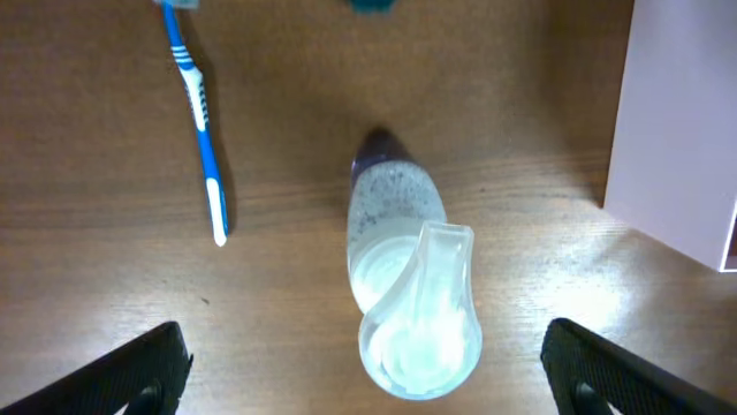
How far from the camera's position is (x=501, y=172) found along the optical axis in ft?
0.85

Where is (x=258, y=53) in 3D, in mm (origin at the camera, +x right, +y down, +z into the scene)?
(-70, -97, 234)

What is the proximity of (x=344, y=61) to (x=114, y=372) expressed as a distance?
21.1 centimetres

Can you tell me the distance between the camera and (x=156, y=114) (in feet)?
0.80

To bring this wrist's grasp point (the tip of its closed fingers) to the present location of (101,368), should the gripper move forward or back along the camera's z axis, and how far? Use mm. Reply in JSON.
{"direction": "back", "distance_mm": 27}

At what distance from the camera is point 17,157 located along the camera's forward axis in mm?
250

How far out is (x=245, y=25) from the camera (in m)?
0.23

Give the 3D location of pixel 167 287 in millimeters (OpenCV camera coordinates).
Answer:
(-153, 60, 282)

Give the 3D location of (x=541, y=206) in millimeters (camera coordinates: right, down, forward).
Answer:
(124, -1, 268)

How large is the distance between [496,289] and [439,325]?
0.667 feet

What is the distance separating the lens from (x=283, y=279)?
282 mm

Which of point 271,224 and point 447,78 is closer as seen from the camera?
point 447,78

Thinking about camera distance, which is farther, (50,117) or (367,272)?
(50,117)

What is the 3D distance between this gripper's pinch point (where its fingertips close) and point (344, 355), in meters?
0.23

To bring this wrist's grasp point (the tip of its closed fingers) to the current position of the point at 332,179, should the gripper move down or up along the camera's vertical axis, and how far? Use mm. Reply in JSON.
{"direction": "up", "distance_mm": 54}

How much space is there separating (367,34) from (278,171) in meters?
0.11

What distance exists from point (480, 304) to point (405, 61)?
0.617 ft

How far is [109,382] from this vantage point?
6.8cm

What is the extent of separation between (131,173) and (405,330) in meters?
0.24

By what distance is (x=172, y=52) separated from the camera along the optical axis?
233mm

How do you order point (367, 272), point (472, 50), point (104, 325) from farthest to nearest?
point (104, 325), point (472, 50), point (367, 272)

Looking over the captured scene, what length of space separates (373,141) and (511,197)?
10.6 cm

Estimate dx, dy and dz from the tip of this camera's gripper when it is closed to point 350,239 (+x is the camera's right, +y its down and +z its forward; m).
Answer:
(-0.007, -0.020, 0.067)

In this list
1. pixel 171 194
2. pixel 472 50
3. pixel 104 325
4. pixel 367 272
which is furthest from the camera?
pixel 104 325

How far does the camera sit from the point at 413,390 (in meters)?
0.11

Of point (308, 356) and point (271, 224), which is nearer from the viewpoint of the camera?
point (271, 224)

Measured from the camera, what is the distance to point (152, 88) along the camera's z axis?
0.783 feet
